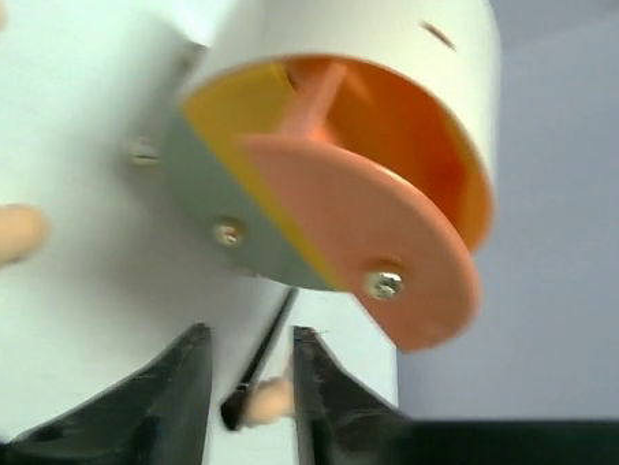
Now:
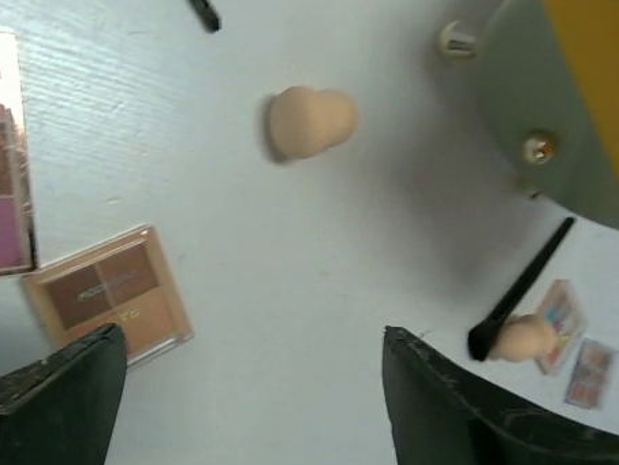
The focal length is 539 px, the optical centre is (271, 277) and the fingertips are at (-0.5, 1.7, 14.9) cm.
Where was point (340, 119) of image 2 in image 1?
[23, 231]
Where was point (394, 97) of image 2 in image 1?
[92, 205]
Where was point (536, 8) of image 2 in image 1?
[184, 124]
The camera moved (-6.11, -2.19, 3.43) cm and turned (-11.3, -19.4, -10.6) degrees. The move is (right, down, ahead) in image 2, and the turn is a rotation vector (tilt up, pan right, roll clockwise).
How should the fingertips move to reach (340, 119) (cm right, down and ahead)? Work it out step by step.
Same point in image 1: (23, 231)
Lens distortion: small
With the camera's turn undone = (23, 231) rotated by (11.3, 19.4, 10.6) degrees = (236, 102)
Parallax in x = 236 - 340 = -104 px
Pixels from centre = 236 - 271 = -35 px
Depth = (focal length × move right - pixels from centre × move ahead) / parallax = (539 × (-6.11) - (-35) × 3.43) / (-104) = (-3293.29 - (-120.05)) / (-104) = -3173.24 / (-104) = 30.5 cm
Right of the camera = (x - centre x) × depth / focal length = (340 - 271) × 30.5 / 539 = 3.9 cm
Down from the camera = (y - centre y) × depth / focal length = (119 - 277) × 30.5 / 539 = -8.9 cm
Offset = (right, down, depth) - fingertips = (3.9, -8.9, 30.5) - (-0.5, 1.7, 14.9) = (4.4, -10.6, 15.6) cm
If I closed now, would that point be between the fingertips? no
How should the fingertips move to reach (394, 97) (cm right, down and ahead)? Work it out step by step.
Same point in image 1: (92, 205)
Lens distortion: small
With the camera's turn undone = (92, 205) rotated by (11.3, 19.4, 10.6) degrees = (302, 83)
Parallax in x = 302 - 394 = -92 px
Pixels from centre = 302 - 271 = 31 px
Depth = (focal length × move right - pixels from centre × move ahead) / parallax = (539 × (-6.11) - 31 × 3.43) / (-92) = (-3293.29 - 106.33) / (-92) = -3399.62 / (-92) = 37.0 cm
Right of the camera = (x - centre x) × depth / focal length = (394 - 271) × 37.0 / 539 = 8.4 cm
Down from the camera = (y - centre y) × depth / focal length = (97 - 277) × 37.0 / 539 = -12.4 cm
Offset = (right, down, depth) - fingertips = (8.4, -12.4, 37.0) - (-0.5, 1.7, 14.9) = (8.9, -14.1, 22.1) cm
If I closed now, would that point be between the fingertips? no
